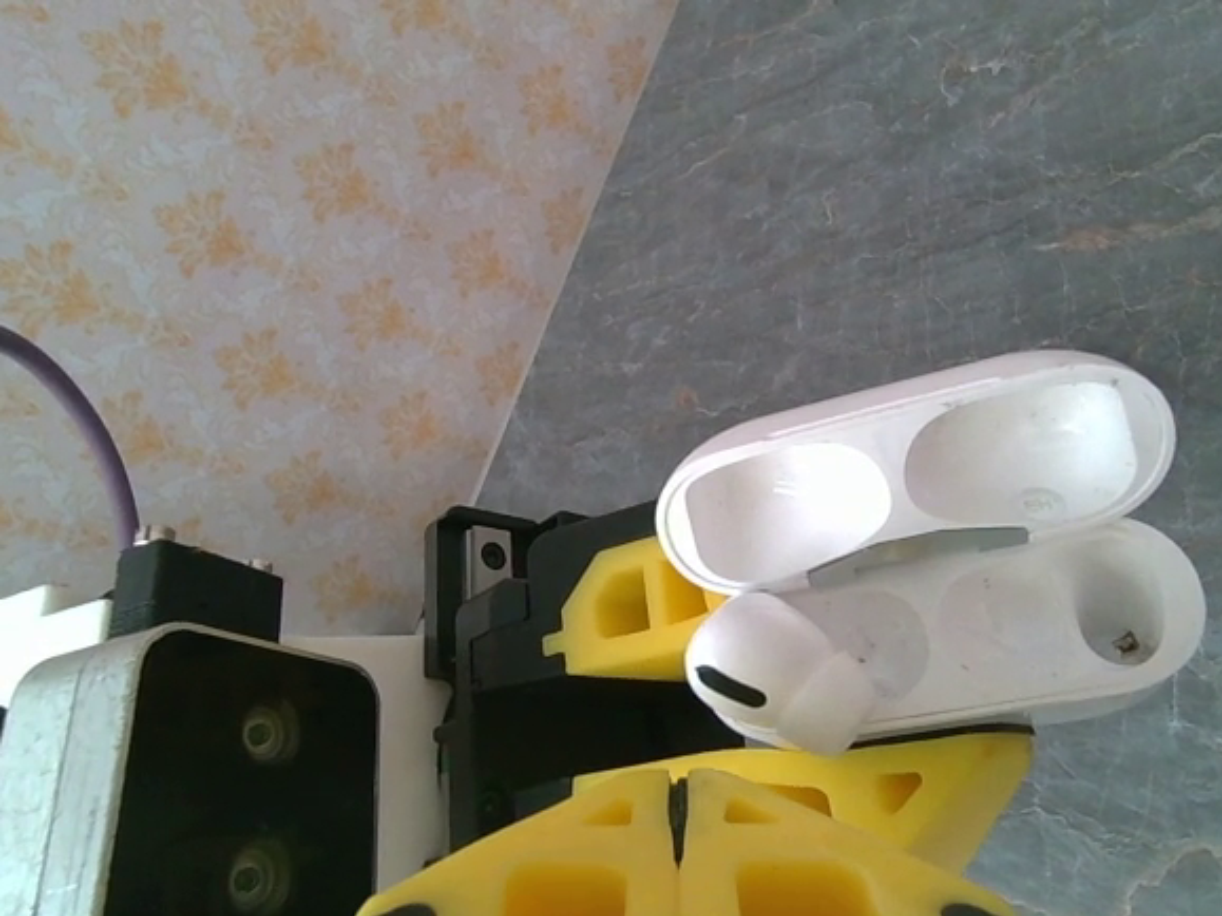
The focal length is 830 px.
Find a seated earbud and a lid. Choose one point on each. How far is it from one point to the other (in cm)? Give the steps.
Seated earbud: pixel (762, 663), depth ~ 9.6 cm
Lid: pixel (1039, 442), depth ~ 9.4 cm
Gap across the image ~ 4.1 cm
Depth gap = 9.6 - 9.4 = 0.2 cm
Total distance = sqrt(gap across the image**2 + depth gap**2) = sqrt(4.1**2 + 0.2**2) = 4.1 cm
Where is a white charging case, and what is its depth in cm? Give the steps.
Pixel: (1052, 627)
Opposite edges: (899, 382), (958, 723)
Apparent size = sqrt((958 - 899)**2 + (723 - 382)**2) = 346 px
True size ~ 4.2 cm
Distance from the camera = focal length * true size / apparent size = 830 * 4.2 / 346 = 10.1 cm
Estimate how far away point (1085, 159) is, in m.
0.384
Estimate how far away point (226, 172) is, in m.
0.532
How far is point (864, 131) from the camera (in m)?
0.477
